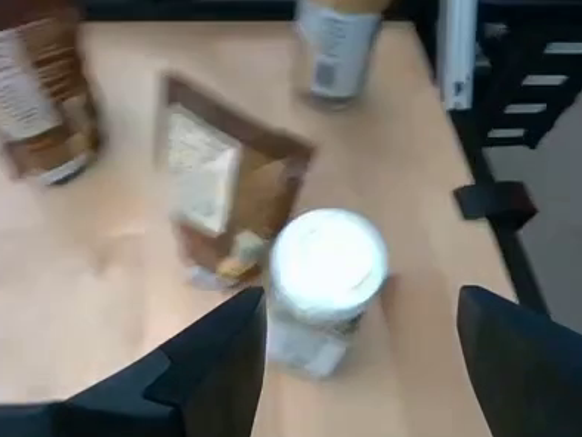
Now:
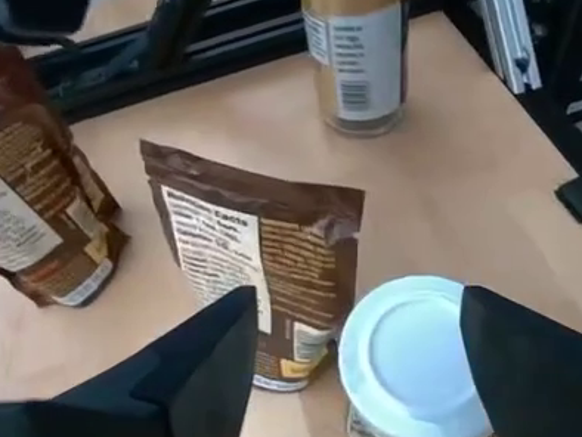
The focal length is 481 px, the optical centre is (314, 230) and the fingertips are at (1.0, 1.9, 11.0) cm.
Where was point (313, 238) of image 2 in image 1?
[274, 172]
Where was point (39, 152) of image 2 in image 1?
[61, 47]
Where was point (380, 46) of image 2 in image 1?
[354, 42]
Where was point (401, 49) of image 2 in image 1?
[368, 49]
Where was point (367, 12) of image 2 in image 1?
[352, 13]
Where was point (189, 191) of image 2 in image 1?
[197, 114]
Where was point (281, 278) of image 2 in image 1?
[242, 195]
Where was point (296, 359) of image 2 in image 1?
[236, 259]
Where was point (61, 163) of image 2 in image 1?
[75, 61]
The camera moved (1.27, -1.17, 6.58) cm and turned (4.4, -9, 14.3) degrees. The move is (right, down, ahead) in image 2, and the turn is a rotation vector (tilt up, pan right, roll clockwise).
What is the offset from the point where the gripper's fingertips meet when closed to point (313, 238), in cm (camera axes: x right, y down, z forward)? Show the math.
Same point in image 1: (274, 172)
Lens distortion: small
Corrected for the turn = (274, 172) rotated by (-4.4, 9, -14.3) degrees = (341, 211)
Disparity in x = 341 − 313 = 28 px
Pixels from centre = 341 − 314 = 27 px
Depth = (focal length × move right − pixels from centre × move ahead) ÷ disparity = (481 × 1.27 − 27 × 6.58) ÷ 28 = (610.87 − 177.66) ÷ 28 = 433.21 ÷ 28 = 15.5 cm
Right of the camera = (x − centre x) × depth ÷ focal length = (313 − 314) × 15.5 ÷ 481 = 0.0 cm
Down from the camera = (y − centre y) × depth ÷ focal length = (238 − 230) × 15.5 ÷ 481 = 0.3 cm
From the fingertips = (right, down, depth) − fingertips = (0.0, 0.3, 15.5) − (1.0, 1.9, 11.0) = (-1.0, -1.6, 4.5) cm
If I closed now, would that point be between the fingertips? no
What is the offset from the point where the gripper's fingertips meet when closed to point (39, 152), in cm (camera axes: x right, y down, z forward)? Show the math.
Same point in image 1: (61, 47)
Lens distortion: small
Corrected for the turn = (61, 47) rotated by (-4.4, 9, -14.3) degrees = (125, 152)
Disparity in x = 125 − 39 = 86 px
Pixels from centre = 125 − 314 = -189 px
Depth = (focal length × move right − pixels from centre × move ahead) ÷ disparity = (481 × 1.27 − (-189) × 6.58) ÷ 86 = (610.87 − (-1243.62)) ÷ 86 = 1854.49 ÷ 86 = 21.6 cm
Right of the camera = (x − centre x) × depth ÷ focal length = (39 − 314) × 21.6 ÷ 481 = -12.3 cm
Down from the camera = (y − centre y) × depth ÷ focal length = (152 − 230) × 21.6 ÷ 481 = -3.5 cm
From the fingertips = (right, down, depth) − fingertips = (-12.3, -3.5, 21.6) − (1.0, 1.9, 11.0) = (-13.3, -5.4, 10.6) cm
If I closed now, would that point be between the fingertips? no
